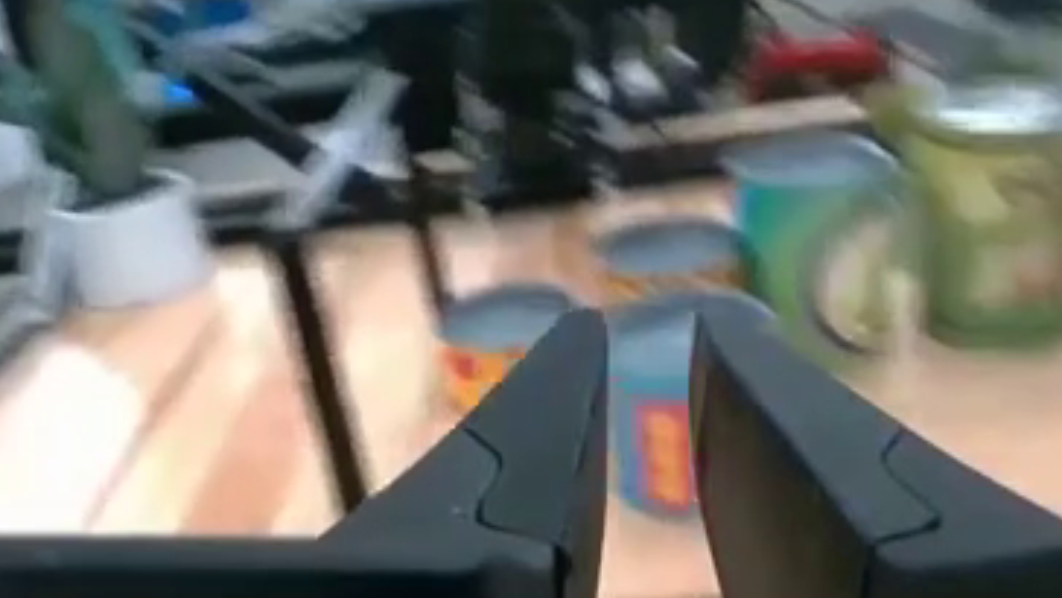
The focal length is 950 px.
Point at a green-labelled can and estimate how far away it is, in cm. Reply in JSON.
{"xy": [999, 138], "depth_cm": 36.6}
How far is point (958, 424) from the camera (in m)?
0.353
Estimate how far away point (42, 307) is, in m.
0.689
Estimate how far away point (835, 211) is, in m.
0.380
